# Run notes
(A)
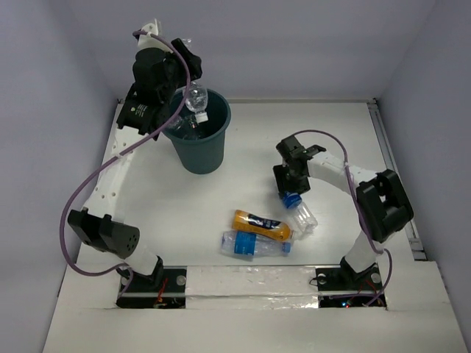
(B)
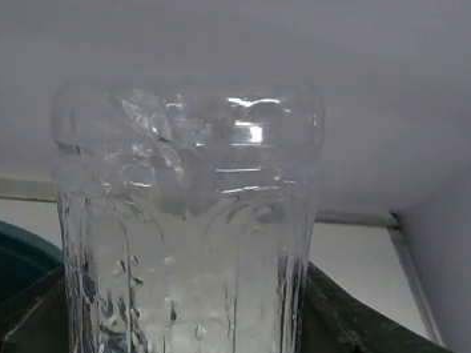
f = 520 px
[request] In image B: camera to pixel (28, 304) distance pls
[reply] 10.1 centimetres.
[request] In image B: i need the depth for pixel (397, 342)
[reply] I'd estimate 8.4 centimetres.
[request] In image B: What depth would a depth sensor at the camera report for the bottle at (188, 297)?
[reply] 12.2 centimetres.
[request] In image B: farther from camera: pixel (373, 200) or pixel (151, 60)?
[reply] Pixel (373, 200), I'd say.
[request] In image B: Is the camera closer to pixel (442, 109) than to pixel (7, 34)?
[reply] no
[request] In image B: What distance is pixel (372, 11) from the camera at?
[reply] Roughly 54.4 centimetres from the viewpoint.
